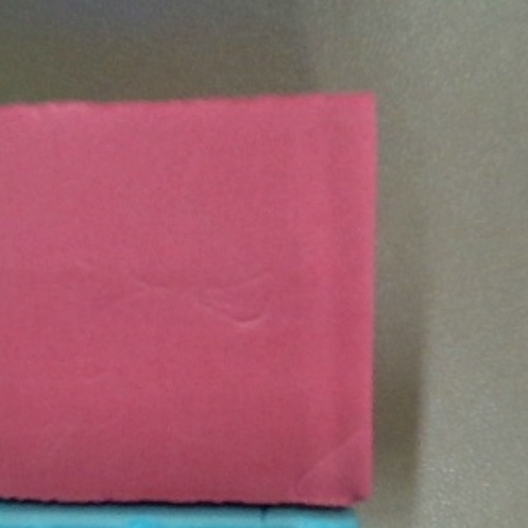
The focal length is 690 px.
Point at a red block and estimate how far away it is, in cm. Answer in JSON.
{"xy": [173, 251], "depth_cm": 9.7}
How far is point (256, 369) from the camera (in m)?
0.10
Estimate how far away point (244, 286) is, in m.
0.10
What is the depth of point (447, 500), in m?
0.16
